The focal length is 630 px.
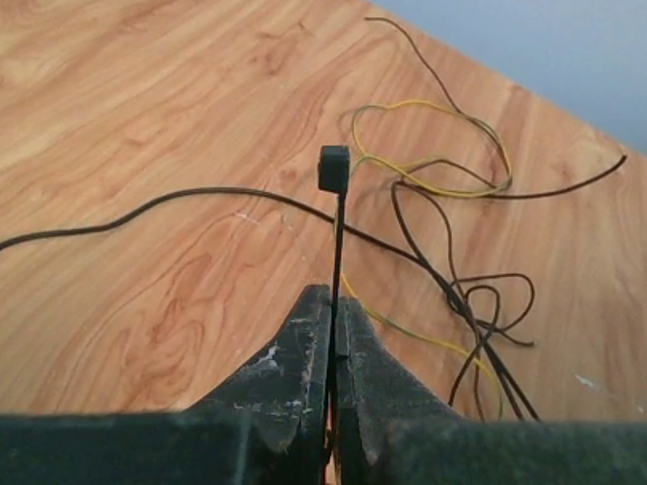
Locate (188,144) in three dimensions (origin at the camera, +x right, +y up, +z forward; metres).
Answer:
(-0.072, 0.052, 0.333)

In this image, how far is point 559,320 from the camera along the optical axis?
0.348m

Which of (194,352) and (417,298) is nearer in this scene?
(194,352)

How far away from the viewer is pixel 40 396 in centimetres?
21.9

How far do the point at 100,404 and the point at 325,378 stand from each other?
158mm

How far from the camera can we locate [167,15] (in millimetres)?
407

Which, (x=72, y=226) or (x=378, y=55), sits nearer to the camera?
(x=72, y=226)

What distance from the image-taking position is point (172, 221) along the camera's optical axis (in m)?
0.293

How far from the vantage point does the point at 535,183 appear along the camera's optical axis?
437mm

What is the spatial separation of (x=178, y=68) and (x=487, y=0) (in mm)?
328

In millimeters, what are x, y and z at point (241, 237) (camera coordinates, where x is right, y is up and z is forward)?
(-40, 2, 303)

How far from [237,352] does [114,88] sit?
171mm

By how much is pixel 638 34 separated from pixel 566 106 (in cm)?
8.9

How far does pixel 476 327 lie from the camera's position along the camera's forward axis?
31.6 centimetres

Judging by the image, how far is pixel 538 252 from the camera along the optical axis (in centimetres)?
38.5

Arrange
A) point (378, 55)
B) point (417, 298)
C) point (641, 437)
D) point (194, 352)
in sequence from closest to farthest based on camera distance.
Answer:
point (641, 437) → point (194, 352) → point (417, 298) → point (378, 55)

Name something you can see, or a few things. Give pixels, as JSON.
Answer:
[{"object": "long thin black-brown wires", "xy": [452, 303]}]

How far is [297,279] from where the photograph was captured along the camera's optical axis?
0.298 m
